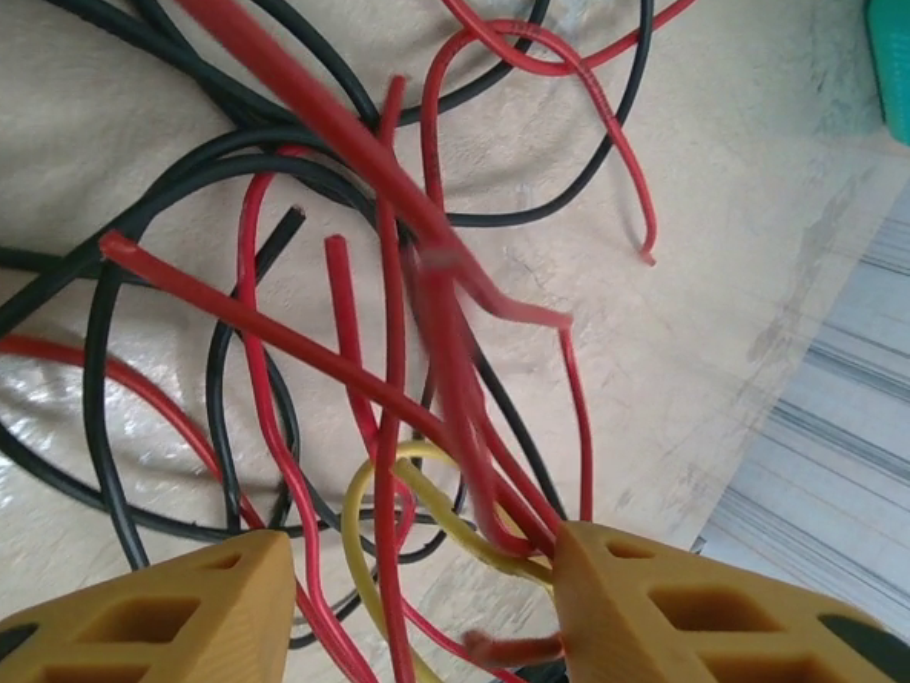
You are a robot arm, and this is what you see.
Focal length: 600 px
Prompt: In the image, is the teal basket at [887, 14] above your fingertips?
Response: yes

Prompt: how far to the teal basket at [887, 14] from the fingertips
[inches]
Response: 13.3 in

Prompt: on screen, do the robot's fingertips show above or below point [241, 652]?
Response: above

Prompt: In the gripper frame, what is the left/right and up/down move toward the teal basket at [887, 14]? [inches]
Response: 8.5 in to the right, then 3.3 in up

